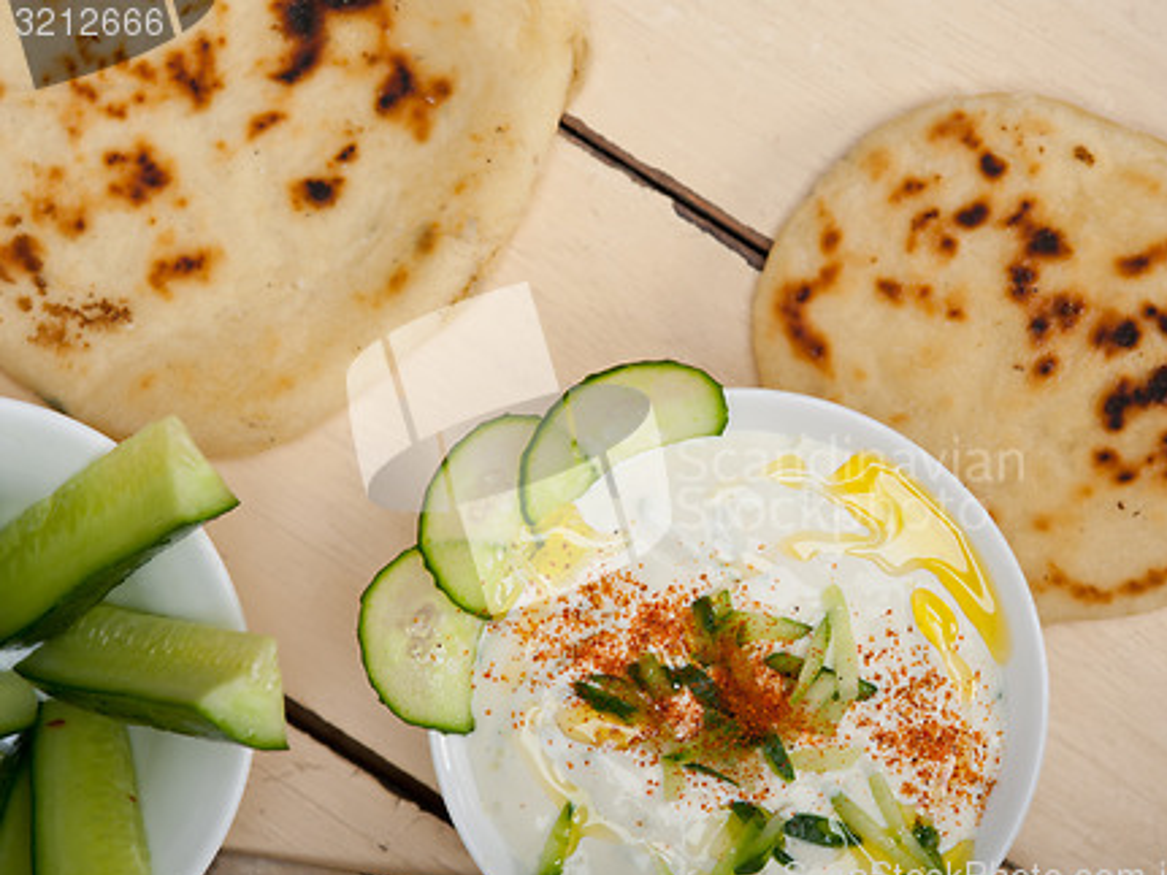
Can you tell how far the sliced cucumber round near (615, 429) is from the camera? (Unit: mm) Return JSON.
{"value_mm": 432}
What depth does the camera see the cucumber slice near (166, 675) at? (Unit: mm) Return JSON.
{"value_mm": 414}
Give me the depth of the pita bread near (1054, 339). (Unit: mm) Return JSON.
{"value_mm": 457}
Depth estimate for the point at (125, 23), please. (Unit: mm) Return JSON.
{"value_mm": 461}
Determine the distance from the pita bread near (1054, 339) to the point at (125, 23). (Unit: mm) Return JSON.
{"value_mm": 236}
I want to know how far the point at (96, 348) is from the camera. (Unit: mm) Return JSON.
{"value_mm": 457}
What's the depth to the point at (621, 312)? (Unit: mm) Return JSON.
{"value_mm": 472}
